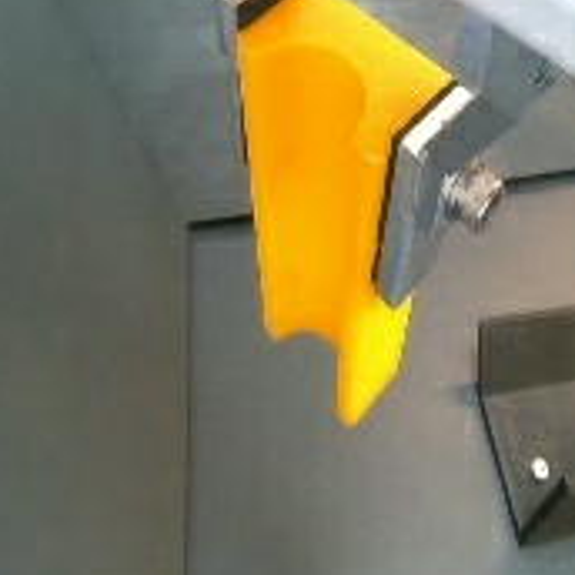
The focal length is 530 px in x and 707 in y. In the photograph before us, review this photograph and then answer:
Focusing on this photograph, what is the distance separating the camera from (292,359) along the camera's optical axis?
387 mm

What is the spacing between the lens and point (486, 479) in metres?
0.340

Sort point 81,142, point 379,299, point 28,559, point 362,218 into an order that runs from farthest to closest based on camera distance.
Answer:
point 81,142 → point 28,559 → point 379,299 → point 362,218

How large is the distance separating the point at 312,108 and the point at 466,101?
0.050m

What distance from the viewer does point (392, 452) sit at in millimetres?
352

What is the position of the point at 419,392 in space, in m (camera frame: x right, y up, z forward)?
(0.094, -0.056, 0.371)

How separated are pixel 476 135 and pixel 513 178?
1.253 feet

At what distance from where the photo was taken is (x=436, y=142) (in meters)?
0.107

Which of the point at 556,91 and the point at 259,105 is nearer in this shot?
the point at 259,105

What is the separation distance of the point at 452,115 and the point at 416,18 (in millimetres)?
358

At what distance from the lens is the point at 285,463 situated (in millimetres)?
351

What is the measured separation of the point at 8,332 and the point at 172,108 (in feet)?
0.654

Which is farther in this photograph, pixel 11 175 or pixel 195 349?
pixel 195 349

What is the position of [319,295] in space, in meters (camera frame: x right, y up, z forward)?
(0.011, -0.002, 0.182)

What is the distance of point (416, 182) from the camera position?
0.357 feet

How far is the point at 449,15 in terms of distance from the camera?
0.427 meters

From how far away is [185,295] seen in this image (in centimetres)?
40.2

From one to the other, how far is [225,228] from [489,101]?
0.357 metres

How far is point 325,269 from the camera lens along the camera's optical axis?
0.173m

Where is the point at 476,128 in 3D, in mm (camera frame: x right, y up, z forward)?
(38, 24, 105)

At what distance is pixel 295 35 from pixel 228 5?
0.018 m

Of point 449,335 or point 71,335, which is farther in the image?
point 449,335

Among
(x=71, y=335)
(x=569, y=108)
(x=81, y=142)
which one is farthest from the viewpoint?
(x=569, y=108)
